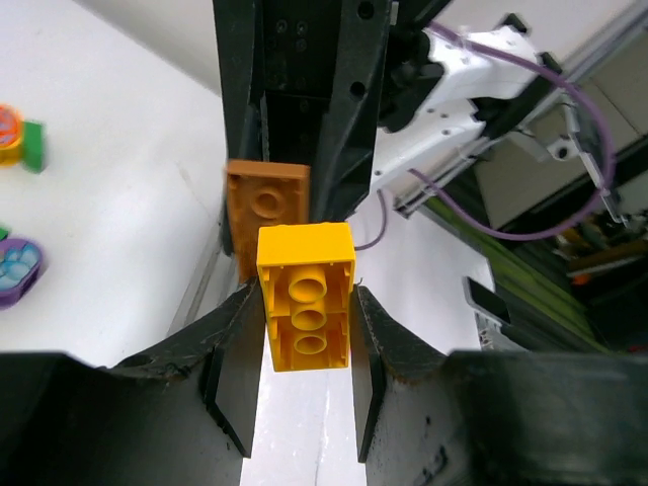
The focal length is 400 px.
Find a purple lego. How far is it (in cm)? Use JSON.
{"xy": [21, 257], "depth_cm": 36.1}
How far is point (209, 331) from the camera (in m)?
0.094
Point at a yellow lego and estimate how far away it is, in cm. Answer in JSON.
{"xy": [305, 260], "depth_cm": 12.7}
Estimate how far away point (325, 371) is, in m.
0.536
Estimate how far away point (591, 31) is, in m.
0.610
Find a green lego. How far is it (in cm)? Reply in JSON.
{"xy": [32, 149], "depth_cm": 42.4}
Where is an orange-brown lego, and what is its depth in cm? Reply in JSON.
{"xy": [266, 191], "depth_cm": 16.9}
